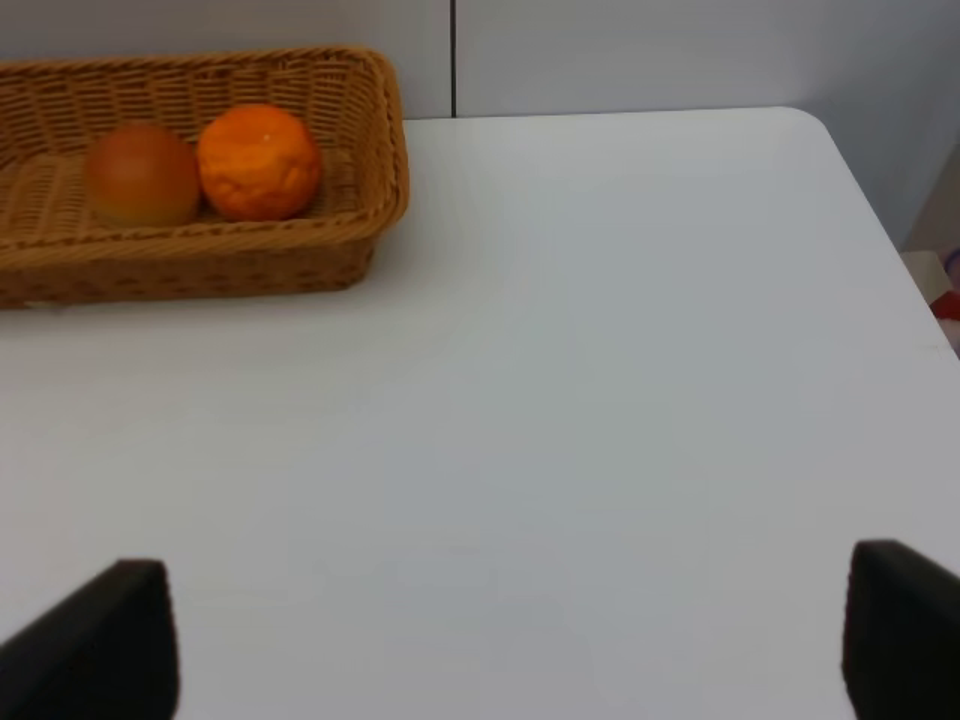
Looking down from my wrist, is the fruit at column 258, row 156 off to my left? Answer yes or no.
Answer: yes
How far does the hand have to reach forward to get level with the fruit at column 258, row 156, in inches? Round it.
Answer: 17 in
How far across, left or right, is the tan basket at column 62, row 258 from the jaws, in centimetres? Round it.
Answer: left 21 cm
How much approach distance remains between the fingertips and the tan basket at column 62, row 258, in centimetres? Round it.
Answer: 35 cm
